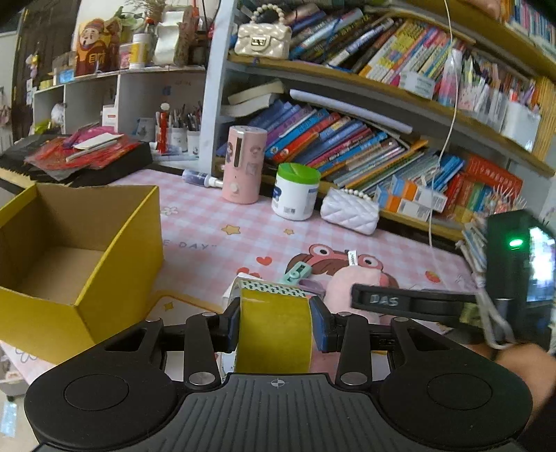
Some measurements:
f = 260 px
Q: Can you estimate how far the spot at pixel (236, 316) is from the open yellow cardboard box at (115, 250)?
[A] 13.1 inches [B] 6.1 inches [C] 2.8 inches [D] 28.2 inches
A: B
Q: Where along the depth axis is the open yellow cardboard box at (115, 250), counting from the camera?
[A] 7.8 inches [B] 3.8 inches
A: A
Q: need distance the yellow tape roll at (273, 330) to the spot at pixel (207, 195)
[A] 66.3 inches [B] 119.7 inches [C] 20.3 inches [D] 36.7 inches
A: C
